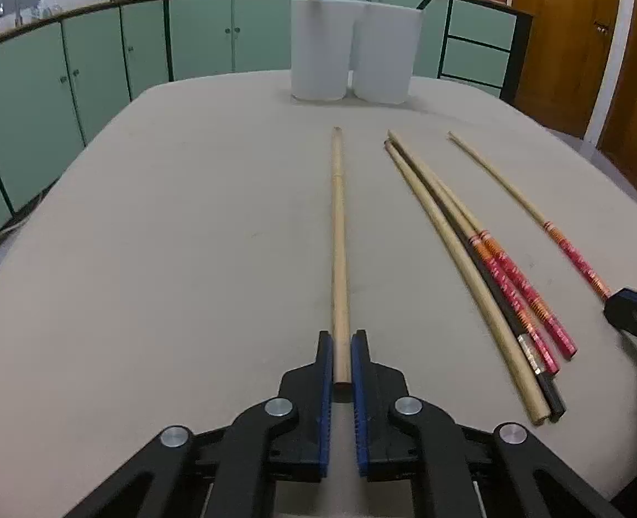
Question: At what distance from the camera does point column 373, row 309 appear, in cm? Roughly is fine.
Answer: The depth is 15 cm.

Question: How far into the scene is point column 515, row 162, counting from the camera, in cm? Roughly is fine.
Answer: Roughly 27 cm from the viewpoint.

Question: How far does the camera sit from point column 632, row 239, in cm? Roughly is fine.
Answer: About 19 cm.

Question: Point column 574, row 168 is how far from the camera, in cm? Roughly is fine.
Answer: Roughly 28 cm from the viewpoint.

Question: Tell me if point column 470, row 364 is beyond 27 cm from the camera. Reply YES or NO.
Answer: NO

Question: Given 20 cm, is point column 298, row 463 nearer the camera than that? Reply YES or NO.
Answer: YES

